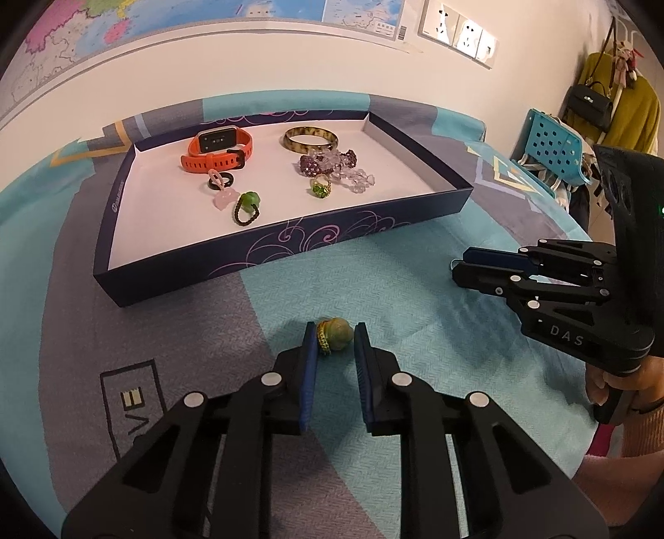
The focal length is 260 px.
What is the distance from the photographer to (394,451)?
9.4cm

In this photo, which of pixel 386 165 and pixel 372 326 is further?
pixel 386 165

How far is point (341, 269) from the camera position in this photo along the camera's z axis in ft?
0.522

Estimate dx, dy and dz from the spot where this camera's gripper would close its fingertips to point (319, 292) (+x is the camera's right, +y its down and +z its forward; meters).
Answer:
(-0.008, -0.020, 0.015)

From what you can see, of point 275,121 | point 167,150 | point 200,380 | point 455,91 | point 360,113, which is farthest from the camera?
point 455,91

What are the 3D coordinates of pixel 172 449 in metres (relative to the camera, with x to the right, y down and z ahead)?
(-0.046, 0.053, 0.048)

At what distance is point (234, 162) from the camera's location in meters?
0.203

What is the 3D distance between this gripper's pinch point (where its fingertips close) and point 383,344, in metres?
0.028

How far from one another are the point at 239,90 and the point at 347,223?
0.271 m

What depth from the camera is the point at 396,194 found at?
225 mm

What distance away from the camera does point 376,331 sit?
13.6 cm

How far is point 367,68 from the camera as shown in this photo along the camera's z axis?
0.313 metres

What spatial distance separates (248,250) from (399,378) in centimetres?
10.1

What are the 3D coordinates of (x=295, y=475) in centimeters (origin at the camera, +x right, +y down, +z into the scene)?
(-1.7, 9.0, 8.2)

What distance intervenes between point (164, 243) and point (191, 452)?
142 mm

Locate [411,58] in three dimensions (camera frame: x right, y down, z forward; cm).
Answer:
(13.5, -36.5, 32.0)

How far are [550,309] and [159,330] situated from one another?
0.205m

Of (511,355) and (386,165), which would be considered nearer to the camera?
(511,355)

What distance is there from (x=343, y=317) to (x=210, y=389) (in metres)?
0.080

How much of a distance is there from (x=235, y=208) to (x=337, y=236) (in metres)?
0.074

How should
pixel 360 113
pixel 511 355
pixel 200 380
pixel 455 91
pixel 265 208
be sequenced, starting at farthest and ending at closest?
1. pixel 455 91
2. pixel 360 113
3. pixel 265 208
4. pixel 511 355
5. pixel 200 380

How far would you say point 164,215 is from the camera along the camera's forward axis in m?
0.161

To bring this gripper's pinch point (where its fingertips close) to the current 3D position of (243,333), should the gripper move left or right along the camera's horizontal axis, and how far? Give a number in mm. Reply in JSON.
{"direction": "left", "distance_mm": 46}

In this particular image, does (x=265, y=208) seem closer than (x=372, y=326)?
No

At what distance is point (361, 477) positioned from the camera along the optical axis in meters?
0.085

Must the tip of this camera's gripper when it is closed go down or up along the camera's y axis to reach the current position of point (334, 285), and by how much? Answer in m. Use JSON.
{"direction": "up", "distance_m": 0.024}

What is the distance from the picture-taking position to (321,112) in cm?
27.0
